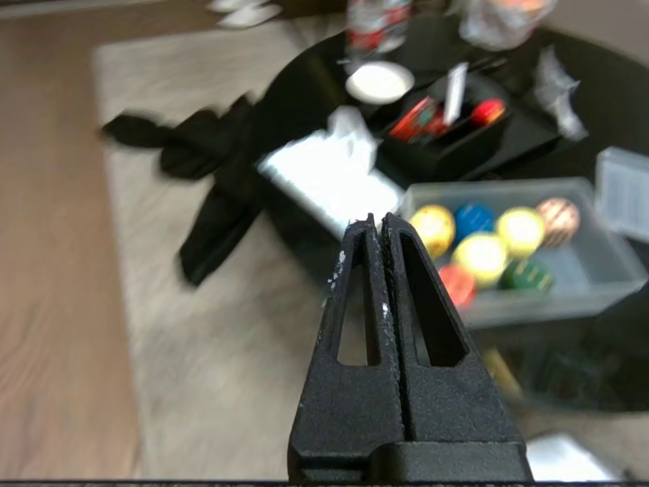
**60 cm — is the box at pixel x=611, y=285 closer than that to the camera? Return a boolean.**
True

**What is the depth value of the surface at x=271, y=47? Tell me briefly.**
Depth: 164.8 cm.

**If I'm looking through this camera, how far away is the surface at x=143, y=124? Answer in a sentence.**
It's 128.4 cm away.

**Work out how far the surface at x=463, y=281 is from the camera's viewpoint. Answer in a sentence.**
I'd say 47.8 cm.

